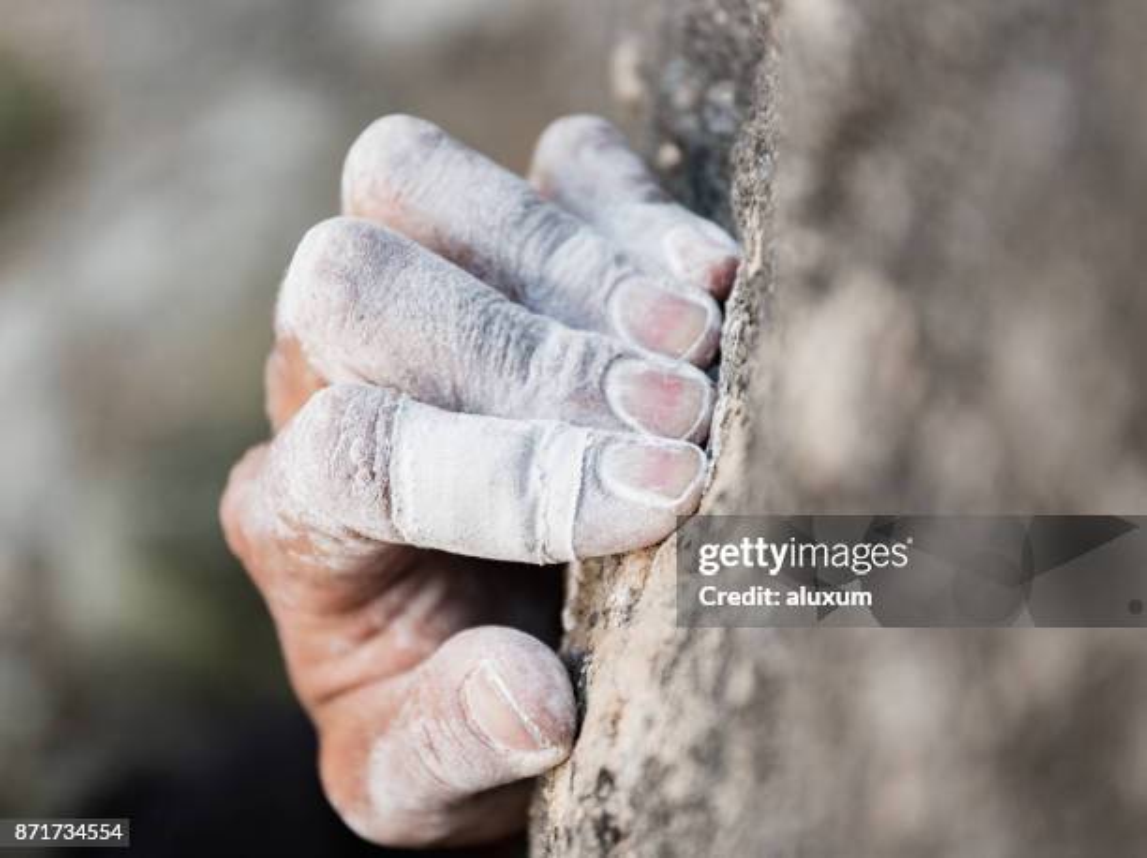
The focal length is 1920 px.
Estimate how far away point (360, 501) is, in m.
0.27
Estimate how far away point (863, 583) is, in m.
0.23
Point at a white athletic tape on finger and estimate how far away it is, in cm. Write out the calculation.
Location: (486, 484)
Edges: (390, 463), (578, 502)
Size in the image = √((578 - 390)² + (502 - 463)²) = 192 px
Actual size ≈ 2.6 cm
Distance = focal length × actual size / size in the image = 1920 × 2.6 / 192 = 26.0 cm
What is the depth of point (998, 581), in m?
0.21
